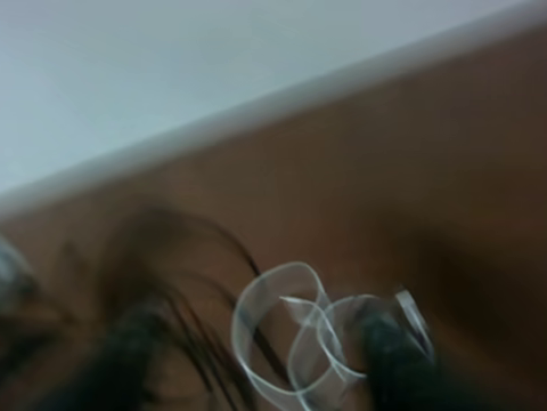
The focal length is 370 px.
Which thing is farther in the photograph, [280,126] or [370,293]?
[280,126]

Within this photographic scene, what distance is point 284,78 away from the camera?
0.60 metres

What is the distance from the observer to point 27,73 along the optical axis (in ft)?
1.78

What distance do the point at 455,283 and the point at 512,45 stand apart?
0.36 m

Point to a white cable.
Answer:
(238, 331)

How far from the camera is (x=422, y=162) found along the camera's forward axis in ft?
1.51

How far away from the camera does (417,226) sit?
0.42 metres

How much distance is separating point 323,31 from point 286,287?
37.5 centimetres

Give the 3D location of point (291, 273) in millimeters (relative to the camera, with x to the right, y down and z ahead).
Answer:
(20, 79, 434)

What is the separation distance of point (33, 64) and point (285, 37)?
0.38 metres

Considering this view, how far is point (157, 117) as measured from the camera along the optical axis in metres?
0.64

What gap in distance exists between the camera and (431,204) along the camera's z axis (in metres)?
0.43

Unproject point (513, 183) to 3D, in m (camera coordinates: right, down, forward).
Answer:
(0.257, -0.024, 0.412)

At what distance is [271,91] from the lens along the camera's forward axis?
0.62m

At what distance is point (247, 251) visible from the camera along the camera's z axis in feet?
1.54

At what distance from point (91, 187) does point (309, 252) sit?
1.401 ft

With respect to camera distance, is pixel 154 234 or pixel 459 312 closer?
pixel 459 312

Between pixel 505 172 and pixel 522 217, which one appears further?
pixel 505 172
